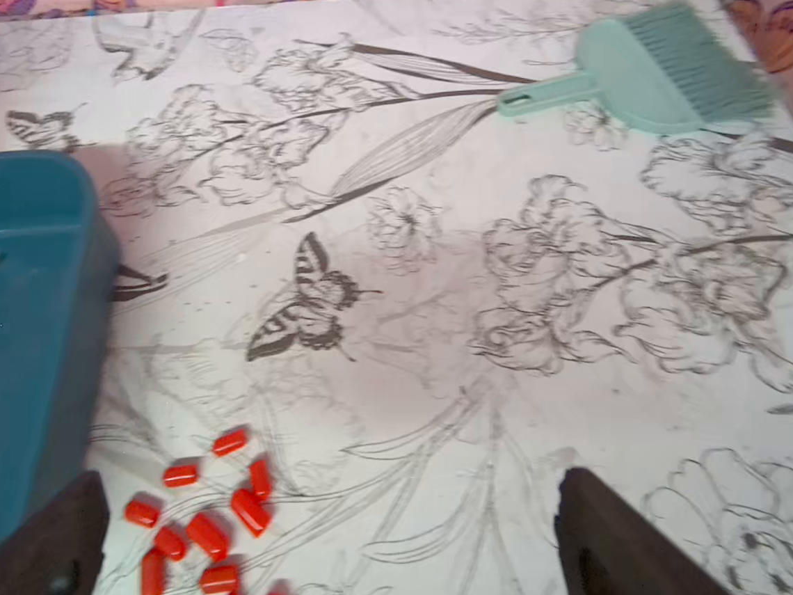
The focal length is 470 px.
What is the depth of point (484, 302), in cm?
29.7
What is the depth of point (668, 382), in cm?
26.7
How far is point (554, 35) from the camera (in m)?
0.410
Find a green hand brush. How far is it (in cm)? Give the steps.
Pixel: (661, 72)
Edge pixels: (498, 105), (731, 56)
Span in the image = √((731 − 498)² + (105 − 56)²) = 238 px
True span ≈ 18.6 cm
Distance from the camera = focal length × true span / span in the image = 470 × 18.6 / 238 = 36.7 cm
